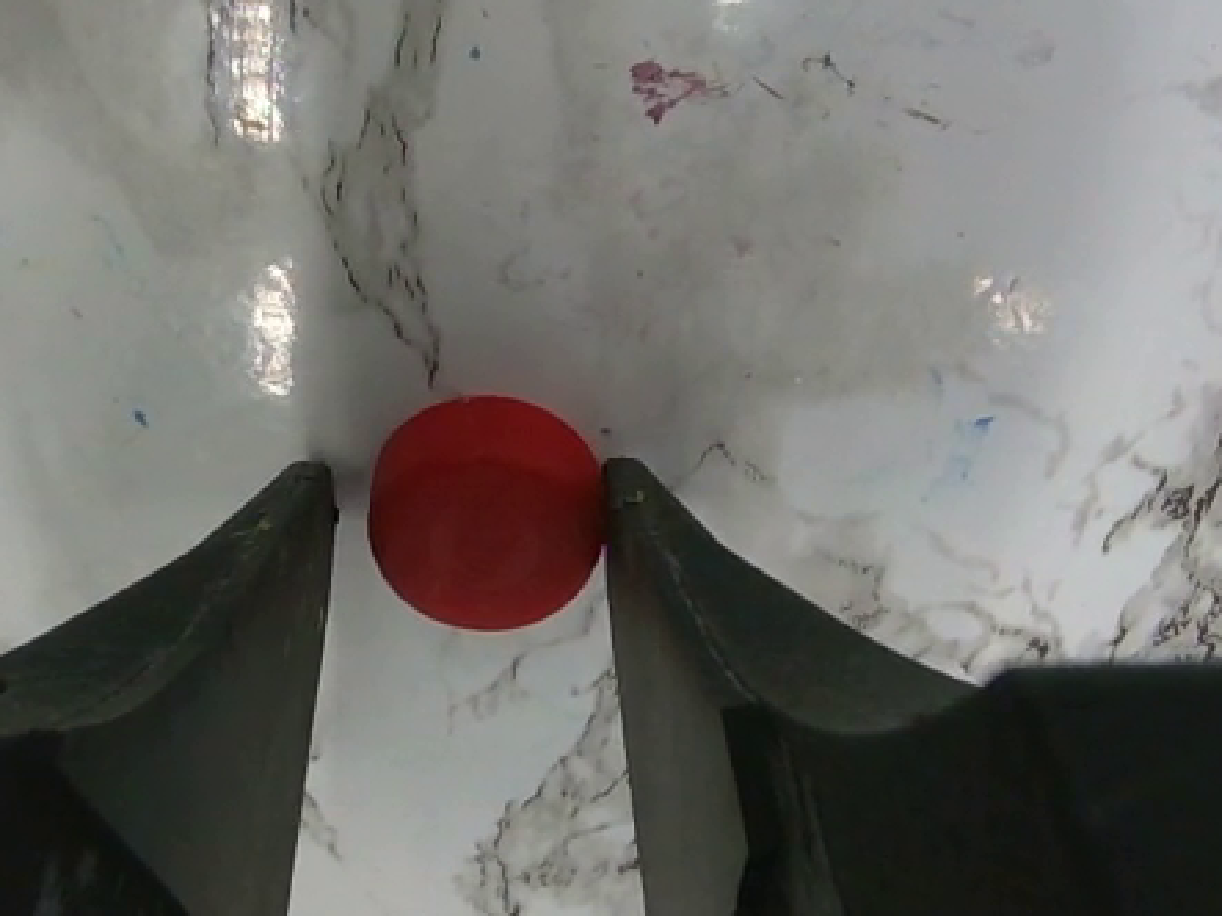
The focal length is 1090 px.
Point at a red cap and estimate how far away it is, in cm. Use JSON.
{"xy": [486, 514], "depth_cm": 14.2}
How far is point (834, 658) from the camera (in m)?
0.079
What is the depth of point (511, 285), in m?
0.139
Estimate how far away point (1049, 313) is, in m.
0.139
